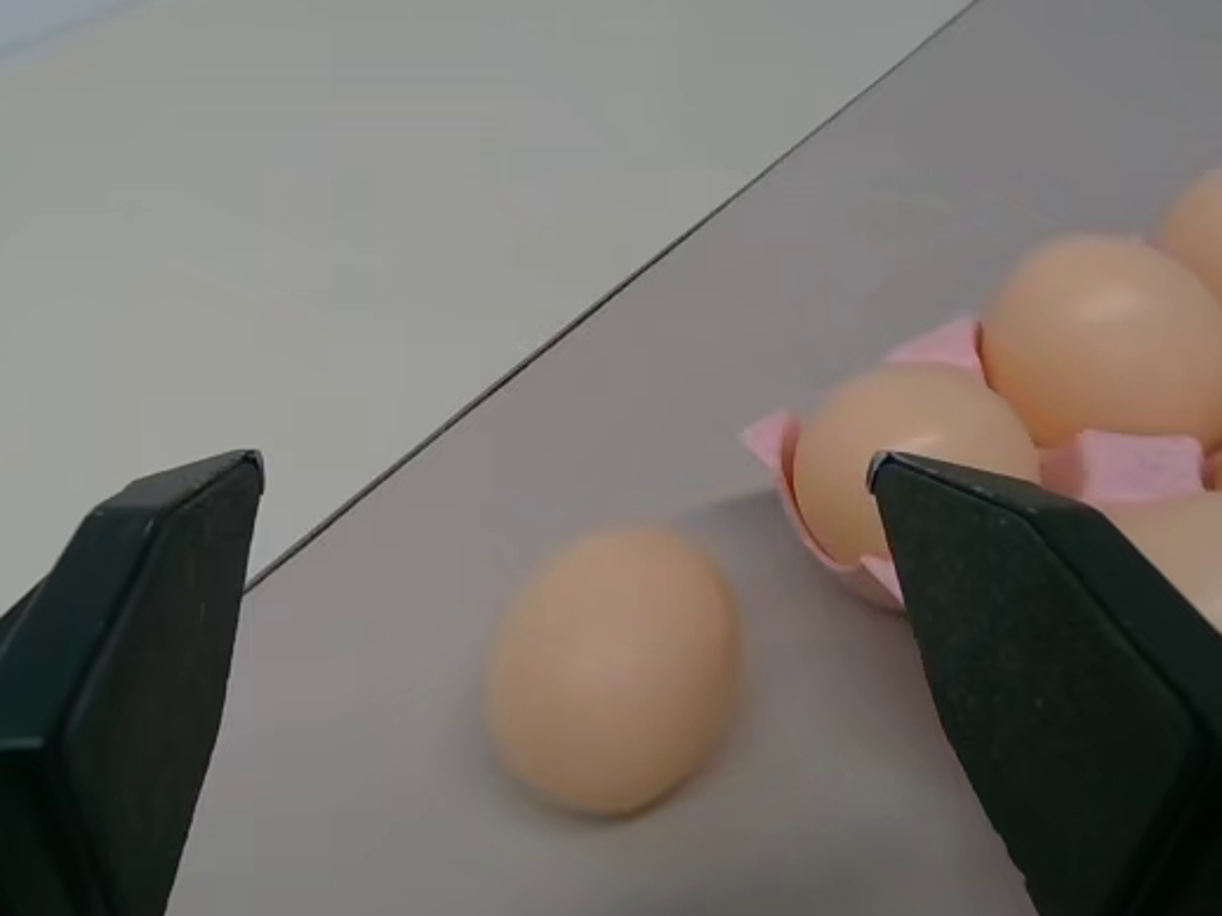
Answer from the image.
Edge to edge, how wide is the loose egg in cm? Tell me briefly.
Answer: Maybe 3.9 centimetres.
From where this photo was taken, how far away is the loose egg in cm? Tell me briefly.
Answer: Estimated at 13.4 centimetres.
